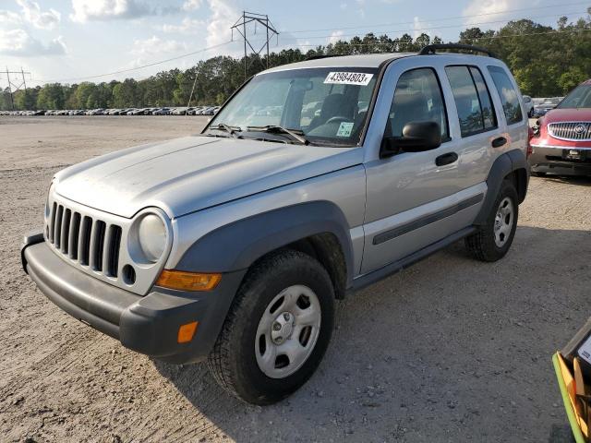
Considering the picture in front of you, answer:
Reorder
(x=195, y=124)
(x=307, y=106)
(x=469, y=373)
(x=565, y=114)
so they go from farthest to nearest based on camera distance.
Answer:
(x=195, y=124) > (x=565, y=114) > (x=307, y=106) > (x=469, y=373)

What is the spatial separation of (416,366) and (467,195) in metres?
1.70

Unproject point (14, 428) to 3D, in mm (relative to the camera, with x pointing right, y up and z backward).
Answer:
(-1468, -1082, -2541)

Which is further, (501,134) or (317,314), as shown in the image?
(501,134)

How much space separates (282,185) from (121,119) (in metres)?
55.5

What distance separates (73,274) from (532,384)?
270cm

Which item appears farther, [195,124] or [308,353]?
[195,124]

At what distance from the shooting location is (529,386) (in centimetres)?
285

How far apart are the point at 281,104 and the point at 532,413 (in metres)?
2.60

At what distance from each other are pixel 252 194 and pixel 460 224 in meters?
2.36

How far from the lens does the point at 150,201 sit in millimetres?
2377

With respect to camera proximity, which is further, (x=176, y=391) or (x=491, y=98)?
(x=491, y=98)

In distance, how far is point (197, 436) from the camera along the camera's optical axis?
8.21 ft

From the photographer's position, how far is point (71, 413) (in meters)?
2.67

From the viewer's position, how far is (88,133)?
26.7m

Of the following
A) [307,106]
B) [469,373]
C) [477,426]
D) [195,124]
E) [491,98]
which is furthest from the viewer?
[195,124]

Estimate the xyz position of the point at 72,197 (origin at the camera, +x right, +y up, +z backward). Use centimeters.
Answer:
(-129, 14, -281)

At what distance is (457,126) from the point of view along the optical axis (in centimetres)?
394

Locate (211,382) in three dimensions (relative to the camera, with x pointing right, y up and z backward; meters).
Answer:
(-0.51, -0.98, -2.96)

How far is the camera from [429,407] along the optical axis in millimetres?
2686

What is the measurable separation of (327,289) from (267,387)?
0.64m

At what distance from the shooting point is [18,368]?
307 centimetres

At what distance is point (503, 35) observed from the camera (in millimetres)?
77062
